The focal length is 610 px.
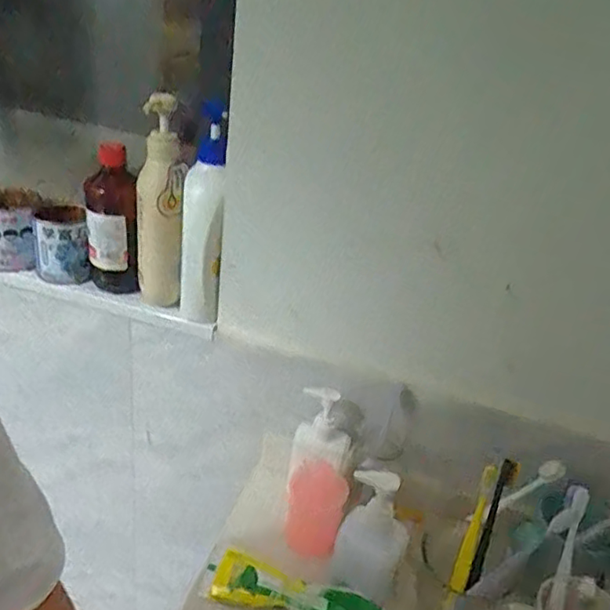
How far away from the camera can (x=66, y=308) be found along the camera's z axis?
77.8 cm

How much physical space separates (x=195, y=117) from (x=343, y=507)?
472 millimetres

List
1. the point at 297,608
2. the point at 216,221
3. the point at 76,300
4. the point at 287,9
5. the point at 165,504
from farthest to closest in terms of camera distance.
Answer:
the point at 165,504 > the point at 76,300 > the point at 216,221 > the point at 297,608 > the point at 287,9

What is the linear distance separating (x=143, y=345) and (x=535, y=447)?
1.564 ft

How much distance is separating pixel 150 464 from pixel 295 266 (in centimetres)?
39.0

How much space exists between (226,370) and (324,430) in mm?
148

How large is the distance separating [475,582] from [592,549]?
0.437ft

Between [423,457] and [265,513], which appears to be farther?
[265,513]

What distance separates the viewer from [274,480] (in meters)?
0.78

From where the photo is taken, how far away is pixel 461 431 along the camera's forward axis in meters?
0.69

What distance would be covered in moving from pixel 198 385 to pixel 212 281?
0.497 feet

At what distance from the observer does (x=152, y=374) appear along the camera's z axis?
30.87 inches

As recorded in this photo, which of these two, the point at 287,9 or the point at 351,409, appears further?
the point at 351,409

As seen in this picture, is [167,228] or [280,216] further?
[167,228]

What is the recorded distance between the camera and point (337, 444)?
669 mm

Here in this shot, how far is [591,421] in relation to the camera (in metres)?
0.62

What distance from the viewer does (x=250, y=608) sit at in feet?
1.91

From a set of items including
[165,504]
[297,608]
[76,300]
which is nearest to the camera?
[297,608]

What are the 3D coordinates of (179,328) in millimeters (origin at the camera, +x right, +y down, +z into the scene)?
(-152, 28, 733)

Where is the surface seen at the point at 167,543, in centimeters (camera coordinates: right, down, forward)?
(-19.8, 34.4, 87.3)

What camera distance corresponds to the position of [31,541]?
1.086ft

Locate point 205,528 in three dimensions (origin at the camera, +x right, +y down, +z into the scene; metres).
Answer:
(-0.140, 0.313, 0.850)

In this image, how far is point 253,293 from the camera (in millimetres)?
693
